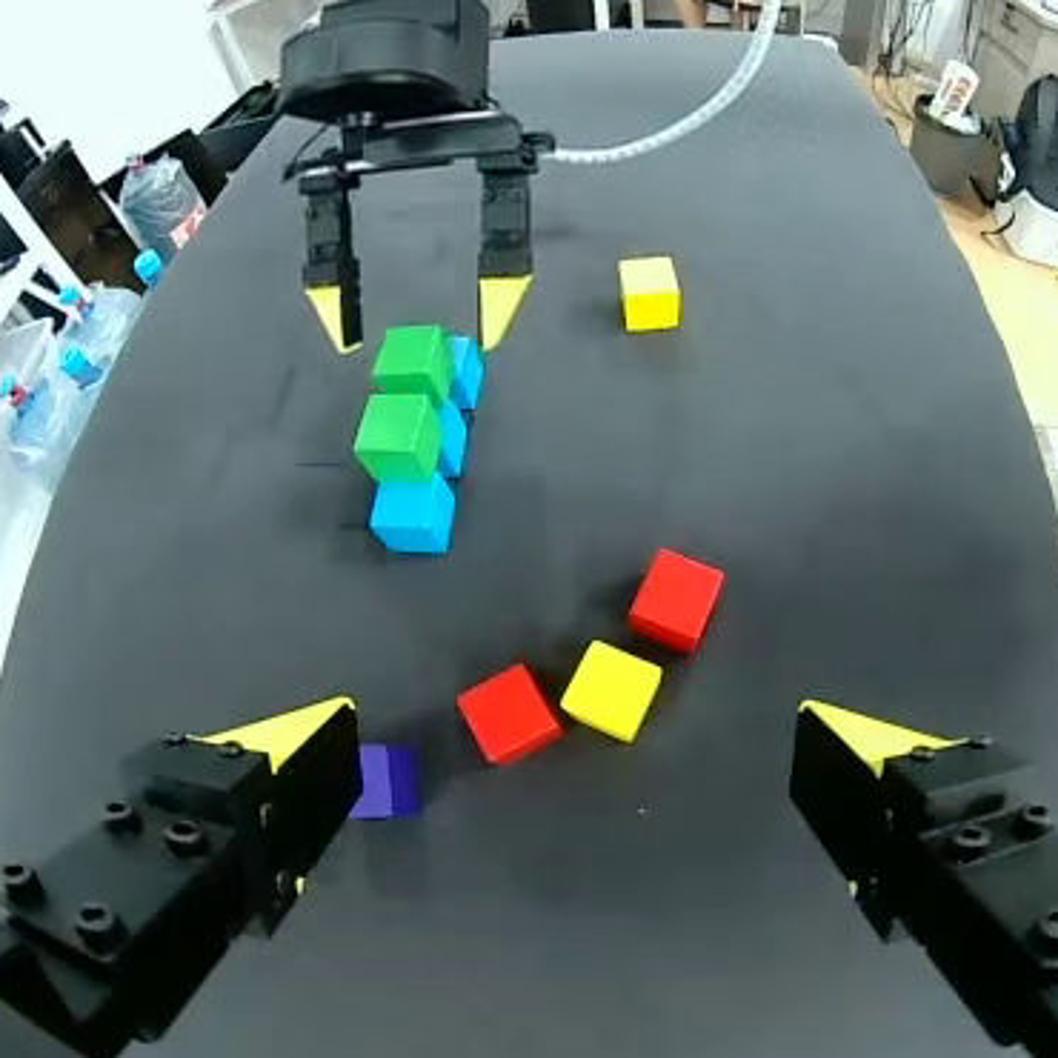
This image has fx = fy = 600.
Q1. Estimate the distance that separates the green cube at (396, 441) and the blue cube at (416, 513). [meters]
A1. 0.035

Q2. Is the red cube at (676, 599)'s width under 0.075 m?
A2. Yes.

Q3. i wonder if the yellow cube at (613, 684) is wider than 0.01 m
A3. Yes.

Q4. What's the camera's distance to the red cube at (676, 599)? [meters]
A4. 0.236

